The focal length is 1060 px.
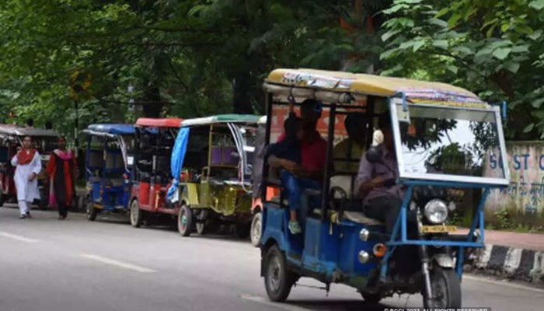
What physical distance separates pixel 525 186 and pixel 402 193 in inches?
415

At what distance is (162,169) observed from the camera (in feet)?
73.8

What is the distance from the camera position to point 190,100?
27266mm

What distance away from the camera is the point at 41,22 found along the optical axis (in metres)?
25.3

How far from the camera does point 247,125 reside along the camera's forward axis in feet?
64.8

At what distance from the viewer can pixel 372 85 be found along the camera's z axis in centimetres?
923

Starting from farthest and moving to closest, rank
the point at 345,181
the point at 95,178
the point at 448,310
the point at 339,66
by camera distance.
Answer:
the point at 95,178
the point at 339,66
the point at 345,181
the point at 448,310

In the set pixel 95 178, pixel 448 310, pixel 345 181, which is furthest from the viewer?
pixel 95 178

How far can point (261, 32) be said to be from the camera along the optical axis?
22.5 meters

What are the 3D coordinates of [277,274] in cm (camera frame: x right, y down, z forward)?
(5, 123, 1088)

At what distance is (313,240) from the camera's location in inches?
397

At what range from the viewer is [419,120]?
9.21 meters

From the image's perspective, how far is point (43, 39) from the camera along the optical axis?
83.8 ft

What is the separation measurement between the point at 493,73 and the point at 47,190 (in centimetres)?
1455

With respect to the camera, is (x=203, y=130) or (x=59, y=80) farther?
(x=59, y=80)

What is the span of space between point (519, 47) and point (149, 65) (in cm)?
1206

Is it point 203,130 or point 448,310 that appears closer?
point 448,310

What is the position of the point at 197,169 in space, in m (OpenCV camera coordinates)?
(-1.50, 0.27, 21.33)

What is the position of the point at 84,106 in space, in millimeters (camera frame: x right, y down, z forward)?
(-6039, -1588, 34000)

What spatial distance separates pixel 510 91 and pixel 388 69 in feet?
7.52

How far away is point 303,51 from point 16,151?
11.9 meters

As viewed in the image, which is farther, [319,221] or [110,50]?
[110,50]

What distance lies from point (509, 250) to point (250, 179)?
19.1 feet
